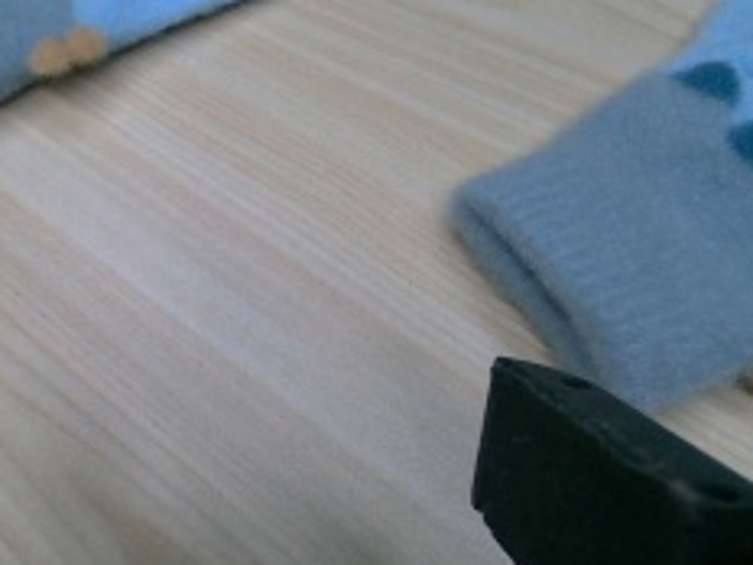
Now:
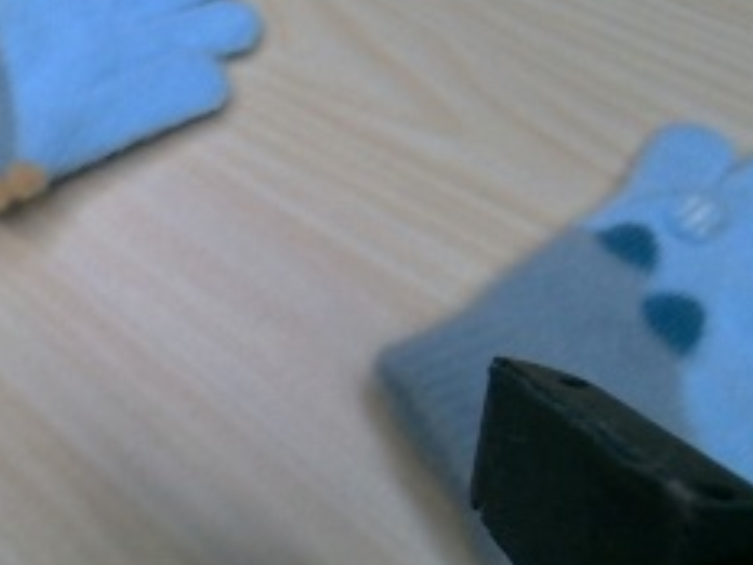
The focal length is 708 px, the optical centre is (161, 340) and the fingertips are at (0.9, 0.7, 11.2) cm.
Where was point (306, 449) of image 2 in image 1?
[384, 287]
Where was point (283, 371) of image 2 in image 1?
[355, 218]
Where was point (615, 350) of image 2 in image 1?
[700, 181]
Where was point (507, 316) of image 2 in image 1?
[587, 151]
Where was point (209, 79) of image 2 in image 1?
out of view
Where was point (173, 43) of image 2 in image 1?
out of view
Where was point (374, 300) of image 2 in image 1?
[443, 153]
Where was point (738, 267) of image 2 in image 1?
out of view
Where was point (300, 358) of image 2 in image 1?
[371, 205]
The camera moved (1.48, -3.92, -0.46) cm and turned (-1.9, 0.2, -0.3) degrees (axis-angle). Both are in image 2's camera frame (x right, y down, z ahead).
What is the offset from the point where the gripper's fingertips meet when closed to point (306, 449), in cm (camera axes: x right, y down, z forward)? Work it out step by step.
Match in image 1: (384, 287)
Lens distortion: small
With the camera's turn undone = (384, 287) rotated by (1.9, -0.2, 0.3) degrees = (382, 265)
Shift in y = 265 - 449 = -184 px
Pixels from centre = 265 - 340 = -75 px
Depth = (focal length × move down - pixels from centre × move ahead) / shift = (708 × (-3.92) - (-75) × (-0.46)) / (-184) = (-2775.36 - 34.5) / (-184) = -2809.86 / (-184) = 15.3 cm
Right of the camera = (x - centre x) × depth / focal length = (306 - 161) × 15.3 / 708 = 3.1 cm
Down from the camera = (y - centre y) × depth / focal length = (449 - 340) × 15.3 / 708 = 2.4 cm
Offset = (right, down, depth) - fingertips = (3.1, 2.4, 15.3) - (0.9, 0.7, 11.2) = (2.2, 1.7, 4.1) cm
If I closed now, would that point be between the fingertips? no
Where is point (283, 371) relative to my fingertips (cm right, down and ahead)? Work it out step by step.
Match in image 1: (355, 218)
Lens distortion: small
With the camera's turn undone = (355, 218) rotated by (1.9, -0.2, 0.3) degrees = (354, 195)
Shift in y = 195 - 371 = -176 px
Pixels from centre = 195 - 340 = -145 px
Depth = (focal length × move down - pixels from centre × move ahead) / shift = (708 × (-3.92) - (-145) × (-0.46)) / (-176) = (-2775.36 - 66.7) / (-176) = -2842.06 / (-176) = 16.1 cm
Right of the camera = (x - centre x) × depth / focal length = (283 - 161) × 16.1 / 708 = 2.8 cm
Down from the camera = (y - centre y) × depth / focal length = (371 - 340) × 16.1 / 708 = 0.7 cm
Offset = (right, down, depth) - fingertips = (2.8, 0.7, 16.1) - (0.9, 0.7, 11.2) = (1.9, 0.0, 4.9) cm
If I closed now, would that point be between the fingertips? no
